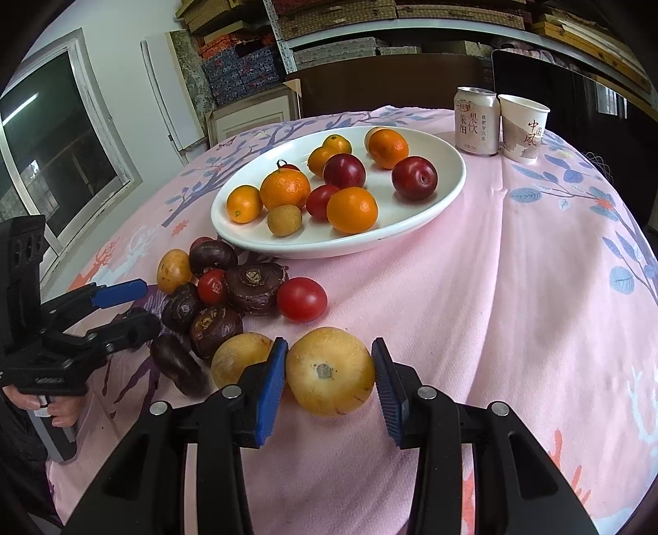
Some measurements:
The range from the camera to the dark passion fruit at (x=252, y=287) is 15.8 centimeters.
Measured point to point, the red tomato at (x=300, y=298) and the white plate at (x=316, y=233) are 7.7 centimeters apart.
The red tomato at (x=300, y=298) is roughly 3.1 centimeters across.
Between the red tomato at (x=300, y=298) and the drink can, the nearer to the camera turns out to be the red tomato.
